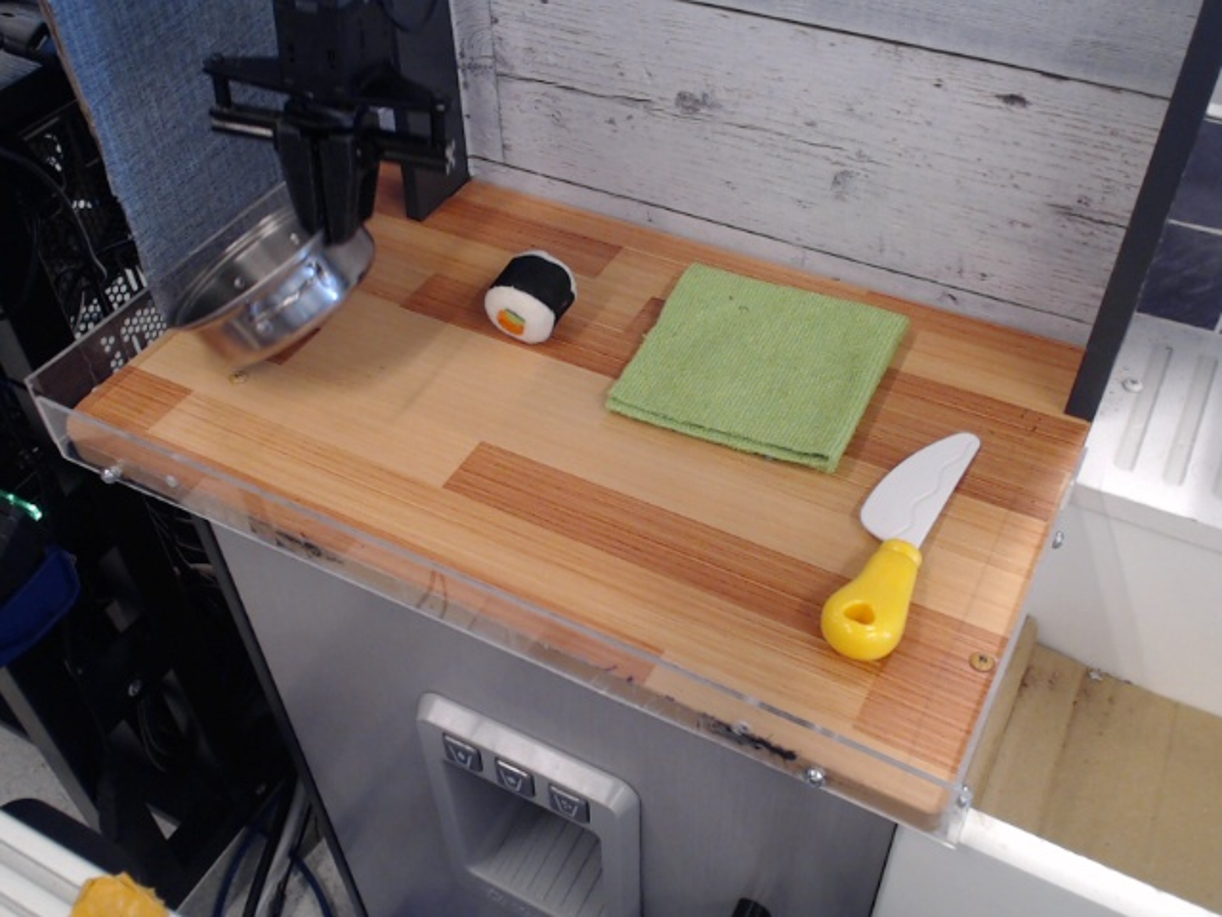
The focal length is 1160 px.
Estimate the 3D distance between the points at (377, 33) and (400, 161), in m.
0.051
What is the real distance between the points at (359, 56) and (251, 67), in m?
0.047
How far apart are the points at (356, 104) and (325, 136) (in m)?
0.026
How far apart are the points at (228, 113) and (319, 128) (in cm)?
4.0
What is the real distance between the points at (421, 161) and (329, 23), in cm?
6.2
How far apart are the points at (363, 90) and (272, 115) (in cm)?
4.5
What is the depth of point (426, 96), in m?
0.457
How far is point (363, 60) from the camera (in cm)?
45.8
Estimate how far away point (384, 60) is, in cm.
48.0
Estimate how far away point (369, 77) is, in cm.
46.6
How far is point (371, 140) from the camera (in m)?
0.467
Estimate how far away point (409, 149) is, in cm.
46.6
